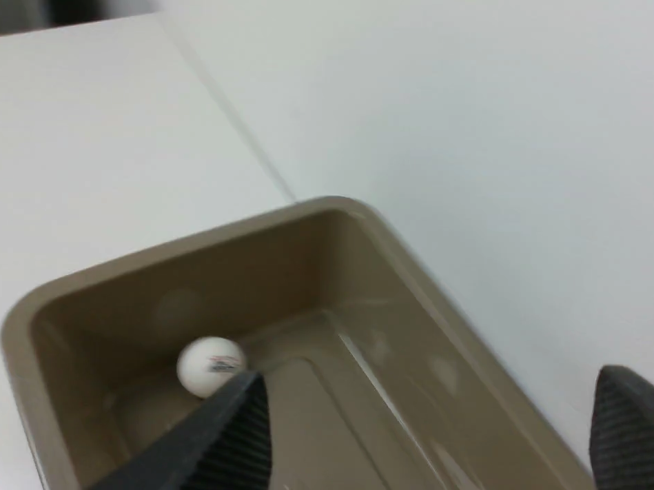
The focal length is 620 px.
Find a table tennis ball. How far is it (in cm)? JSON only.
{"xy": [210, 358], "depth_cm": 41.2}
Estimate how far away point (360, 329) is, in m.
0.460
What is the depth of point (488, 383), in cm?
36.6
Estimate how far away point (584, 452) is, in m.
0.352
